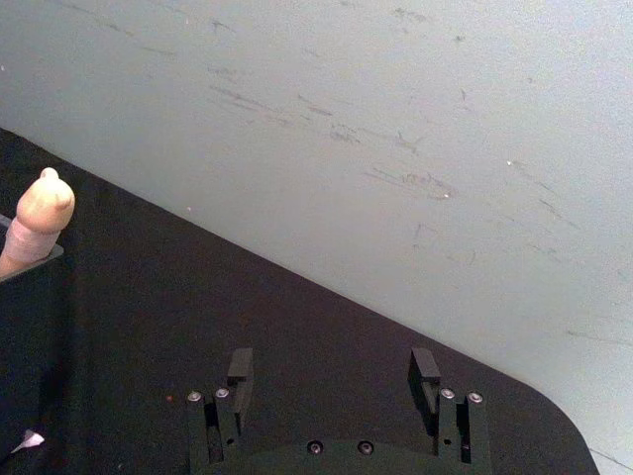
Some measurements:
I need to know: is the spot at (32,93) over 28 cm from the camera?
Yes.
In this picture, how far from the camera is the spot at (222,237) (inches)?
I'd say 18.3 in.
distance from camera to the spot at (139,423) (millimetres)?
I'd say 260 mm.
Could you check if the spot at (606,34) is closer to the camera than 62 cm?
Yes.
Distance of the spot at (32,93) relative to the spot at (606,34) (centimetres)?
61.3 cm or so.
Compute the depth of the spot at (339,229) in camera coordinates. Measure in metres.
About 0.434 m.
